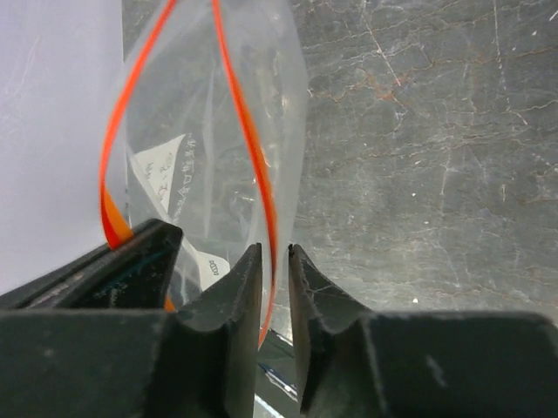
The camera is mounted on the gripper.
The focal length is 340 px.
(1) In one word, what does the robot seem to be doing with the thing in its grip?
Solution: Opening
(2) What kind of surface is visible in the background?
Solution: It is a dark grey, stone-like surface with pale and rusty veins.
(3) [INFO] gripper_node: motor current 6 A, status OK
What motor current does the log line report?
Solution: 6 A
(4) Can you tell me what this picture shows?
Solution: A dark gripper is at the orange-edged opening of a clear plastic bag, with another black tool-like part on the left, above a grey surface.
(5) Work out how far the bag at (182,113) is from the camera's viewpoint. In inches, please. Tell me briefly.
Solution: Roughly 19.1 inches.
(6) Along the viewing direction, how far away is pixel (474,280)? In inches, please. Tell me briefly.
Solution: Close to 10.7 inches.
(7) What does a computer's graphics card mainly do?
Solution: It renders images for display
